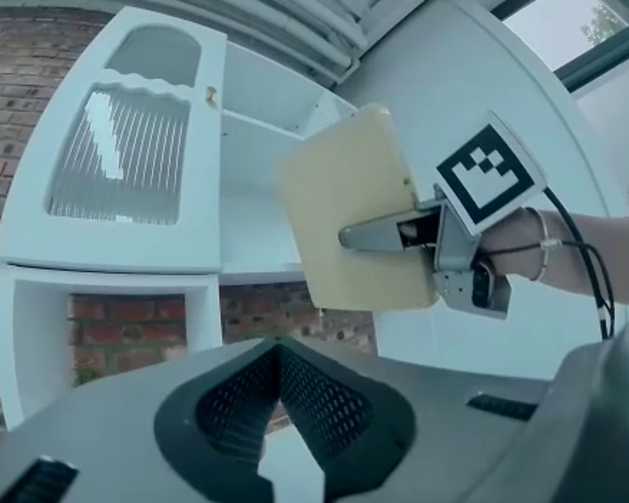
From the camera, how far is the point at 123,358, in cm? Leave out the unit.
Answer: 37.2
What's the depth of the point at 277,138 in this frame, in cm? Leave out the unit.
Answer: 46.5
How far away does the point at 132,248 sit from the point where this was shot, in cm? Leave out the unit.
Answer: 20.9
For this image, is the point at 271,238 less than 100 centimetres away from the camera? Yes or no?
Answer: Yes.
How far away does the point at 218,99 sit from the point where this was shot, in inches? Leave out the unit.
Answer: 13.1
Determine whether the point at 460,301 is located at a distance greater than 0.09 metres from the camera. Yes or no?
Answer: Yes.
